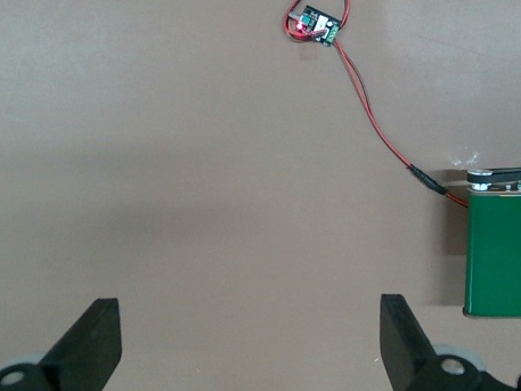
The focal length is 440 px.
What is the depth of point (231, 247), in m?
0.600
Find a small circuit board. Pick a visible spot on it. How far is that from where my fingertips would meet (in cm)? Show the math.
Where the fingertips would meet: pixel (252, 306), depth ~ 16.4 cm
Small circuit board: pixel (318, 25), depth ~ 55.2 cm
Ahead = object depth - fingertip depth = 55.2 - 16.4 = 38.8 cm
Right of the fingertips ~ 5.8 cm
Down from the fingertips ~ -20.5 cm
Straight-line distance = sqrt(ahead**2 + right**2 + down**2) = sqrt(38.8**2 + 5.8**2 + (-20.5)**2) = 44.3 cm
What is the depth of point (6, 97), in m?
0.583
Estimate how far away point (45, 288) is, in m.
0.615
